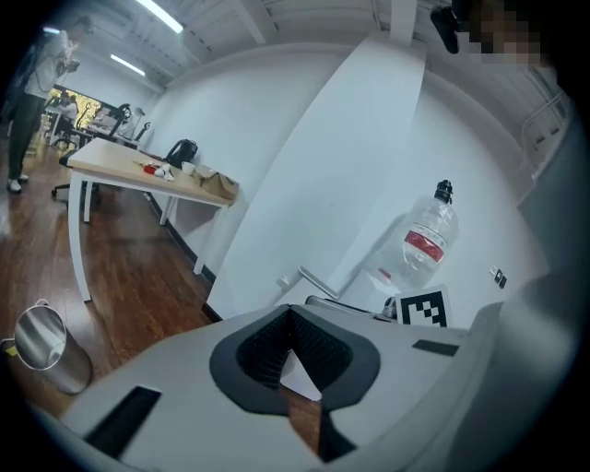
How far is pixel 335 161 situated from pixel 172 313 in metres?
1.27

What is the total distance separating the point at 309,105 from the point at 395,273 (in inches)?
48.80

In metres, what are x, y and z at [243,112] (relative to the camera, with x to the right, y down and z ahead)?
(-0.443, -1.140, 1.034)

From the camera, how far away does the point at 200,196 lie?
76.2 centimetres

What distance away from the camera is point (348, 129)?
0.55 metres

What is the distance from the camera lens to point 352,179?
21.64 inches

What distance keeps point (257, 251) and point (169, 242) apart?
3.959 ft

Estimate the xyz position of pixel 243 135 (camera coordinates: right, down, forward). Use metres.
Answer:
(-0.402, -0.836, 1.018)

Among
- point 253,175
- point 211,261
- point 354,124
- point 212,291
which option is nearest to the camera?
point 354,124

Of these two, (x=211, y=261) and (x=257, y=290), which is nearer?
(x=257, y=290)

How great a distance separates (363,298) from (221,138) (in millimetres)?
1635

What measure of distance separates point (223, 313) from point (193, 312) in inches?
9.37

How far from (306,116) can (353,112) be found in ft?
0.80

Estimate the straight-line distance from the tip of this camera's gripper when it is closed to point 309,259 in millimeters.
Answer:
506

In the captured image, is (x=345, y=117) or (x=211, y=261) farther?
(x=211, y=261)

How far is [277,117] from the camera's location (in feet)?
3.02

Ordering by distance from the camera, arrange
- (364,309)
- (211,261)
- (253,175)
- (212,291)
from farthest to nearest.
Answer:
(211,261), (253,175), (212,291), (364,309)

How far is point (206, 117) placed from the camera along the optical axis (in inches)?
47.75

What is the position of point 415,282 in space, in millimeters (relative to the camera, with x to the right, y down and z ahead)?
(563, 228, 482)

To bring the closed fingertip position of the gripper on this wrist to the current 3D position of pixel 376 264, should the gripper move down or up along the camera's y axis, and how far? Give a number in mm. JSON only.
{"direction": "down", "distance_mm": 105}

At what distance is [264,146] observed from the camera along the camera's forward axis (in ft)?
3.12

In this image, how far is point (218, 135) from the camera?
1.12 meters

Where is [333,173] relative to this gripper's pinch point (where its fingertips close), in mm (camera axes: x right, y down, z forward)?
(181, -313, 464)

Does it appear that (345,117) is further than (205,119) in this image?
No

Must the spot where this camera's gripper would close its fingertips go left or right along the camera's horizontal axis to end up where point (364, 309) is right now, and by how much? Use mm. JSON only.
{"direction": "right", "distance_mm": 289}

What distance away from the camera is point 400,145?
478 millimetres

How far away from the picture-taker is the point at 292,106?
88.1 centimetres
